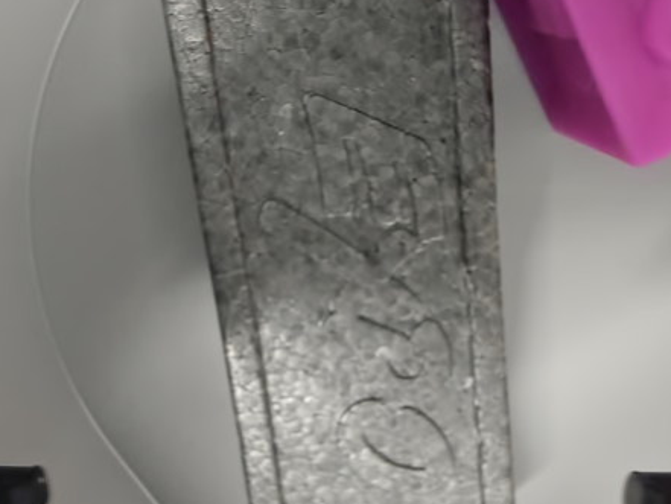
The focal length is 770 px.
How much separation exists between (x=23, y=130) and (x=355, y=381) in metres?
0.077

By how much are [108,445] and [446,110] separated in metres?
0.098

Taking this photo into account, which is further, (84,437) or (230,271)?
(84,437)

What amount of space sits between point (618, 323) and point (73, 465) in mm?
119

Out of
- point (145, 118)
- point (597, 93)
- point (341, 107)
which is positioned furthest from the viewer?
point (145, 118)

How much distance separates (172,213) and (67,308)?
2.9 centimetres

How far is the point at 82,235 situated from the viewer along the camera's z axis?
155 millimetres

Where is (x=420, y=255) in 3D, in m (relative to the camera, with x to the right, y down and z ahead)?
(0.015, 0.001, 0.135)

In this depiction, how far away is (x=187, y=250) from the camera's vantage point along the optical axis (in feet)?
0.512

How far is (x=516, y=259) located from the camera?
160 millimetres

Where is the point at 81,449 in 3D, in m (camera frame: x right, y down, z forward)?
(-0.053, 0.041, 0.163)

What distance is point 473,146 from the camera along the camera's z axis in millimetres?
129

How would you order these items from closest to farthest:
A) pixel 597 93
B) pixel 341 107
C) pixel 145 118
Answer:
pixel 597 93, pixel 341 107, pixel 145 118

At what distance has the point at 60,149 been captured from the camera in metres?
0.151

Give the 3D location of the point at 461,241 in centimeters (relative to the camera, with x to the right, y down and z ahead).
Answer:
(2.2, -0.2, 13.5)

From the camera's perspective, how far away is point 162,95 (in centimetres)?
14.8

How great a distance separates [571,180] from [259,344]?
71mm

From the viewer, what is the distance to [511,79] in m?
0.151

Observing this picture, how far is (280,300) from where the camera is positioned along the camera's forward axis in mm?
137

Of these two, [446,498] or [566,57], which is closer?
[566,57]

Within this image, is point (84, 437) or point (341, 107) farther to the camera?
point (84, 437)

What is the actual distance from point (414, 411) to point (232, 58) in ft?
0.232

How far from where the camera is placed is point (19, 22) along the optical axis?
0.143 metres
